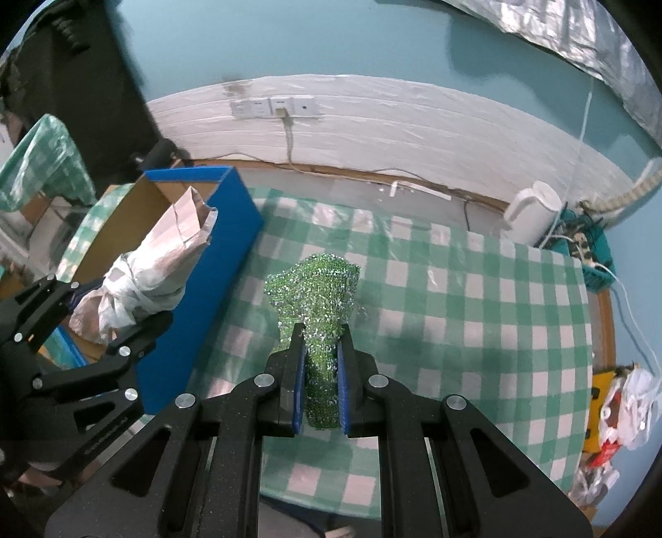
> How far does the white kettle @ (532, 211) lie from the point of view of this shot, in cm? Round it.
59 centimeters, roughly.
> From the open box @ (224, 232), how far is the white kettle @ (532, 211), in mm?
Looks like 821 millimeters.
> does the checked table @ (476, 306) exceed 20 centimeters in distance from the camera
yes
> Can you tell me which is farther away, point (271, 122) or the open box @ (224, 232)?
That's point (271, 122).
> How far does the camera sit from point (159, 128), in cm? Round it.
Close to 92 centimeters.
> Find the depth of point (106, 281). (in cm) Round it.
It's 12 centimeters away.
